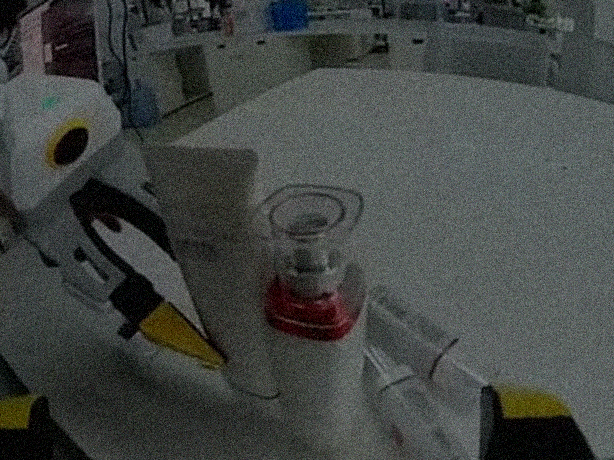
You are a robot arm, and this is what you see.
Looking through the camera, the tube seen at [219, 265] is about 16.1 centimeters away.
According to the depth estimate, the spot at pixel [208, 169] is 14.0 centimeters from the camera.
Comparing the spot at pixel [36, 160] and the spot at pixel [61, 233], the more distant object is the spot at pixel [61, 233].
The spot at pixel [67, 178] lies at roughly 16.5 centimeters from the camera.
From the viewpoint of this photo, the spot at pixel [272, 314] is 14.6 centimeters away.
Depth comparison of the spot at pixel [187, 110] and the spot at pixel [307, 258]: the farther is the spot at pixel [187, 110].
